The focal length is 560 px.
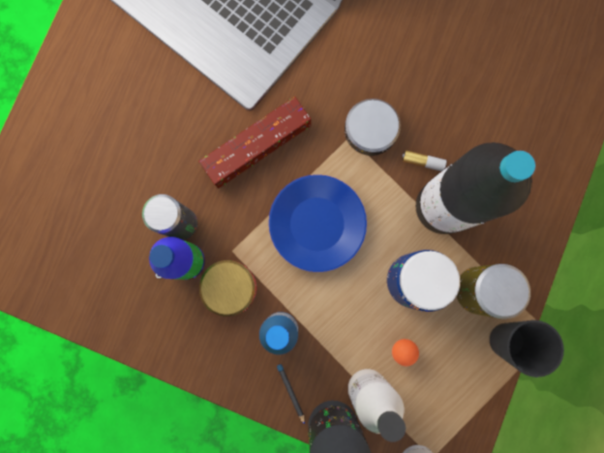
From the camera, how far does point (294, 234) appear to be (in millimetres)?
879

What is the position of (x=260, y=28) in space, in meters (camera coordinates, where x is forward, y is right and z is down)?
(0.905, -0.067, -0.323)

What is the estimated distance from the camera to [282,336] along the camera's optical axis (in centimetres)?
73.8

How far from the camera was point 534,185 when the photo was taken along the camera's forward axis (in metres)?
0.892

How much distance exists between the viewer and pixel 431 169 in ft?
2.934

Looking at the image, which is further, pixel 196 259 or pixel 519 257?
pixel 519 257

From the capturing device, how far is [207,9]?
0.909 metres

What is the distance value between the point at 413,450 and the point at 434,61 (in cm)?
60.7

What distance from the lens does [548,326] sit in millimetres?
765

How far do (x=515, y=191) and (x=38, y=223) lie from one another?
71.1 cm

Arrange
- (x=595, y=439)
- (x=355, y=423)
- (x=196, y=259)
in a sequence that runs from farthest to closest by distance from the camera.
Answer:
(x=595, y=439) > (x=196, y=259) > (x=355, y=423)

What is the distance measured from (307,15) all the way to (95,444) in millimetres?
1200

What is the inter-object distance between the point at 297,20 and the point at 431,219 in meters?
0.389

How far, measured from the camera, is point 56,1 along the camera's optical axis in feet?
5.166

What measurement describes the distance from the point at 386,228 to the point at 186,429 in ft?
2.923

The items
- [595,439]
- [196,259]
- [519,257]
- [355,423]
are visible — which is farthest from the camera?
[595,439]

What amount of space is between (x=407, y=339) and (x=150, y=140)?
512 mm

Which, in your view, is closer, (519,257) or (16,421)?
(519,257)

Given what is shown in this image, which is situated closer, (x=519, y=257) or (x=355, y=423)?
(x=355, y=423)

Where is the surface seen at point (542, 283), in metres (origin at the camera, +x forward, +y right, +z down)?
(0.876, 0.372, 0.087)

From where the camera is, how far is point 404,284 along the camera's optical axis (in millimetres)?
759

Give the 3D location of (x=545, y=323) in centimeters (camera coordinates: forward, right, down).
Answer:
(76.4, 32.8, 13.1)

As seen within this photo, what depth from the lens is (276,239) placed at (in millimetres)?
862
